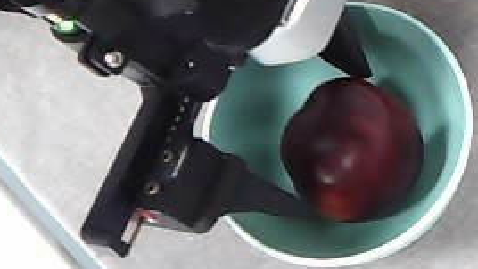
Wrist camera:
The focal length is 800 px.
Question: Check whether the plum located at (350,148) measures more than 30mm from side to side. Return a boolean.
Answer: True

